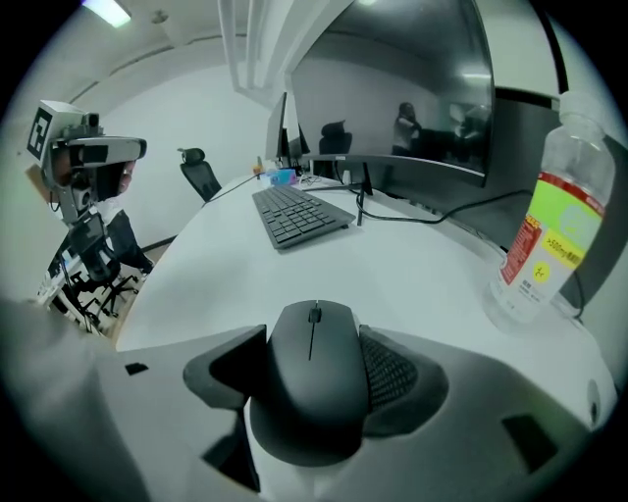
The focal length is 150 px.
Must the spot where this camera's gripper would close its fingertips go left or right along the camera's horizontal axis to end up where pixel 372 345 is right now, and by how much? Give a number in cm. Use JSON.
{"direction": "right", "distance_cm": 4.6}

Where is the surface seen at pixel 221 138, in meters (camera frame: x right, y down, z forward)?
(-1.222, -1.524, 1.482)

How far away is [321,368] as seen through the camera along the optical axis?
0.078 metres

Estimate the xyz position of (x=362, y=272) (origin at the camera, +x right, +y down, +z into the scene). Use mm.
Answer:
(57, 22, 166)

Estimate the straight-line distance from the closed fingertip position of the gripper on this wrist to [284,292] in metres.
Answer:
0.051

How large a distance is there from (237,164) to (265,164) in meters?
0.383

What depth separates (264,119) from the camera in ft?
5.159

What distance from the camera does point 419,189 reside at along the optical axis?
0.965 feet

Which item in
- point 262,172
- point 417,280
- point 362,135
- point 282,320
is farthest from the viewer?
point 262,172

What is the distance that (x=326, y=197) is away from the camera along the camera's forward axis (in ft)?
1.352

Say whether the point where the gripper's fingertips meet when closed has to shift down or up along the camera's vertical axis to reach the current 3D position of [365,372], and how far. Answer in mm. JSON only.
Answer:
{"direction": "down", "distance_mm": 26}

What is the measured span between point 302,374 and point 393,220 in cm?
28.9

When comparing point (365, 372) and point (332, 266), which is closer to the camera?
point (365, 372)

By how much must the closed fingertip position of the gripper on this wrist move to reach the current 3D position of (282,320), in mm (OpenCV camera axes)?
(-19, 1, 7)

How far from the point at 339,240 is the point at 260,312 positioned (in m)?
0.148

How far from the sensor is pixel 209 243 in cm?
25.3

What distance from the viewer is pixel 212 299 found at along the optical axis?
0.481 ft

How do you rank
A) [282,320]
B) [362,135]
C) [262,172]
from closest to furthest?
[282,320]
[362,135]
[262,172]

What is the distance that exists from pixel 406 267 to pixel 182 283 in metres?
0.304

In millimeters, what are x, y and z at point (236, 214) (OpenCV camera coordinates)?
(-206, -106, 367)

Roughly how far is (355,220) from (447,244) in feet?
0.549

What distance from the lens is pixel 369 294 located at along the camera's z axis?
0.458 feet

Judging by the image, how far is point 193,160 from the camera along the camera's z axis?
98.2 cm

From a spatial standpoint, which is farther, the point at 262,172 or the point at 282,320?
the point at 262,172

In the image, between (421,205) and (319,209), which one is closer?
(319,209)

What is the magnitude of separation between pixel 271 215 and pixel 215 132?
88.09 inches

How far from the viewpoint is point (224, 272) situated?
7.23 inches
